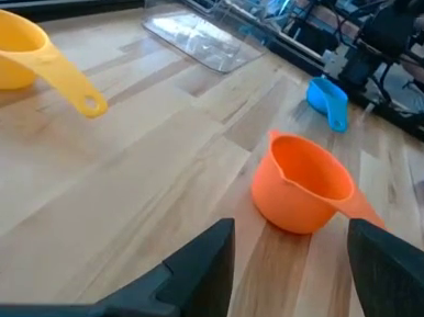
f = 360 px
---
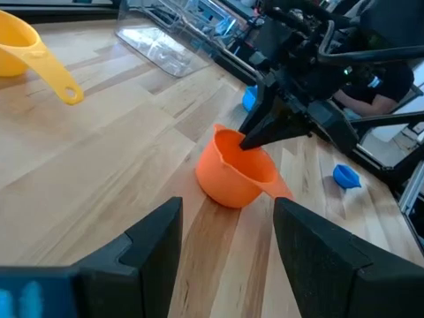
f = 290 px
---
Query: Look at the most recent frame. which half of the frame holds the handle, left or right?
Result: left
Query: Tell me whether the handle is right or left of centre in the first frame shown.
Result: left
